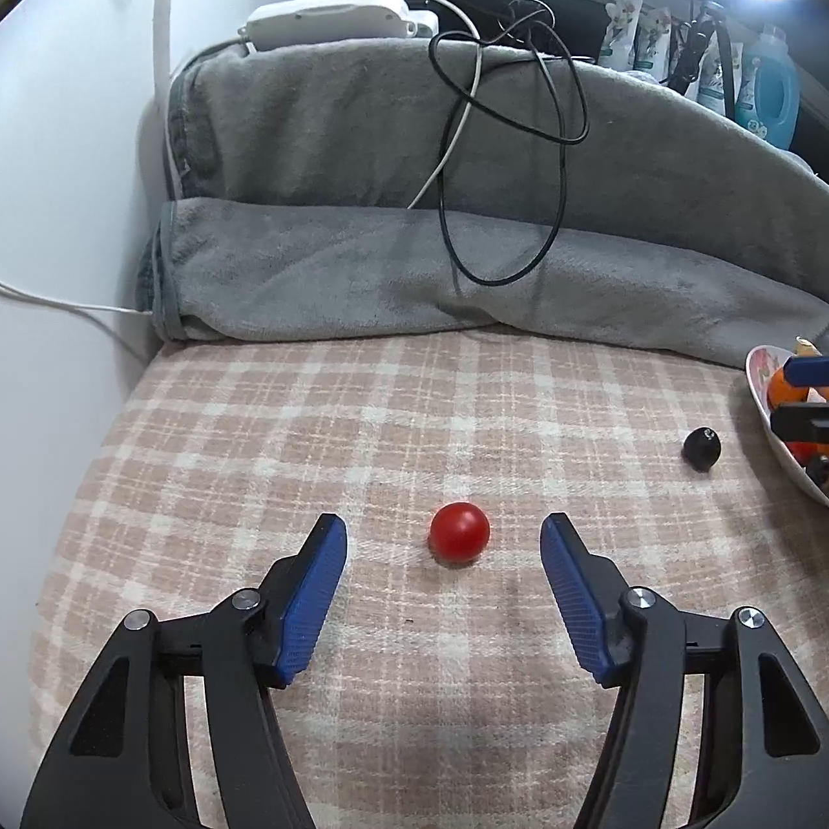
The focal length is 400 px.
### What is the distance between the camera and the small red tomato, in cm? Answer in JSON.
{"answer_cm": 15.6}

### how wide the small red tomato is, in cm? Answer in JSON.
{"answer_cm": 2.5}

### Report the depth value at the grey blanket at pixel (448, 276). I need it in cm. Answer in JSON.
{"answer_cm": 24.8}

